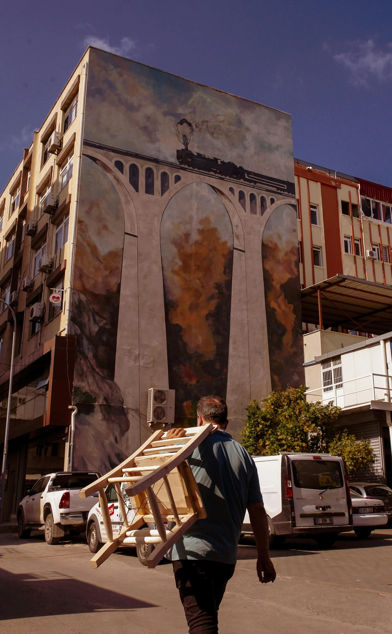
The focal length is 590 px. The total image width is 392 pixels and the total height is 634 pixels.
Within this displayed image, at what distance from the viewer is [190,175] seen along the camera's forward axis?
3144 cm

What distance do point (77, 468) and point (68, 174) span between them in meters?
15.1

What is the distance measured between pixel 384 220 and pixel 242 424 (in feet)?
65.4

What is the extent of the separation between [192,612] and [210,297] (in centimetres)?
2707

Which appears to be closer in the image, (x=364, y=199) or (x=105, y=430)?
(x=105, y=430)

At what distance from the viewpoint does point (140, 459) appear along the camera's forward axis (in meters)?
3.81

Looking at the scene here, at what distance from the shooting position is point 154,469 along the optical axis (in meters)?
3.45

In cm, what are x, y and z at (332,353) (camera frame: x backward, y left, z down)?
(-2697, -626, 170)

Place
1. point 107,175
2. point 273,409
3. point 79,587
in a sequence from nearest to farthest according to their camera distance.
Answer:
point 79,587, point 273,409, point 107,175

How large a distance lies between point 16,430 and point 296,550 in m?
19.4

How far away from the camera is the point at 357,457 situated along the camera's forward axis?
20.9m

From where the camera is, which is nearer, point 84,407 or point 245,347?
point 84,407

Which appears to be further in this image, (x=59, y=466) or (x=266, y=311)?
(x=266, y=311)

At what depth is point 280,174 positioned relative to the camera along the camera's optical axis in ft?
114

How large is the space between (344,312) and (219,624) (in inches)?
1074

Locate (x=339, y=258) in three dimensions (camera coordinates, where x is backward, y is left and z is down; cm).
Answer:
(-3747, -912, -371)

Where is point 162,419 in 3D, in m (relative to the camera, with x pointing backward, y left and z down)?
(-26.00, 1.47, 4.54)

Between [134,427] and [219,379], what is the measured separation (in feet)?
17.8

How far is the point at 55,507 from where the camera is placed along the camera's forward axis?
14.5 metres

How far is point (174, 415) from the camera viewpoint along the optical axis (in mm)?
26891

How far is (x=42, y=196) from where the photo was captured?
34.6 metres

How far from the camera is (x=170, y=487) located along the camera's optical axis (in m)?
3.60

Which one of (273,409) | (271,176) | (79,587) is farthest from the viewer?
(271,176)
